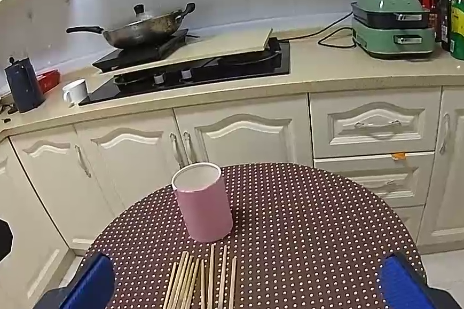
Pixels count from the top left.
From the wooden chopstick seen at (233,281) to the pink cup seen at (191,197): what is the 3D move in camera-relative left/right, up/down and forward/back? left by 62 millimeters, up by 119 millimeters, forward by 30 millimeters
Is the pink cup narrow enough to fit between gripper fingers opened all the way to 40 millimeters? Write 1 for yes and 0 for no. 0
